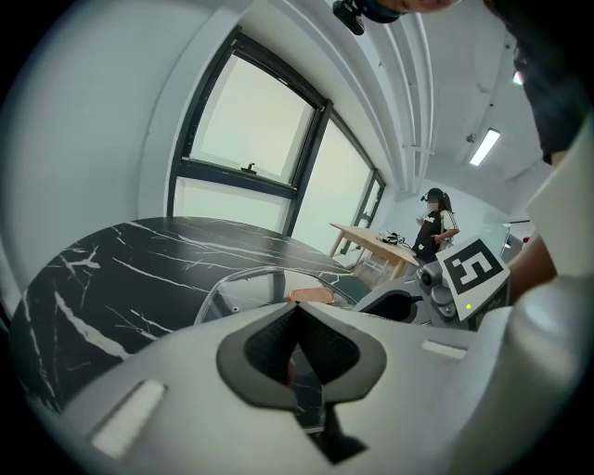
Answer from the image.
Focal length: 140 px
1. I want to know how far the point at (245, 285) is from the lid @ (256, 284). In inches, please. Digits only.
0.9
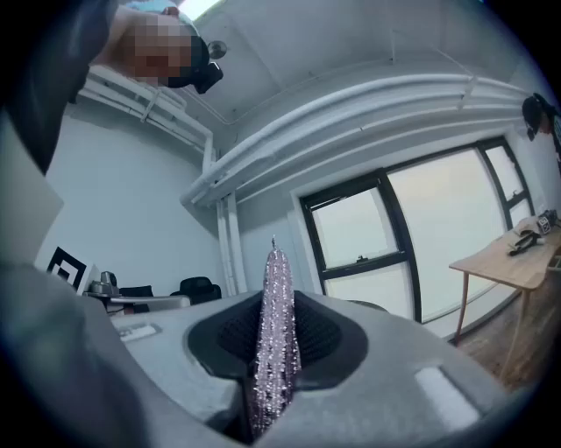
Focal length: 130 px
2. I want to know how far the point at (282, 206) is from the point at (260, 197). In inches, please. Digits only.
12.1
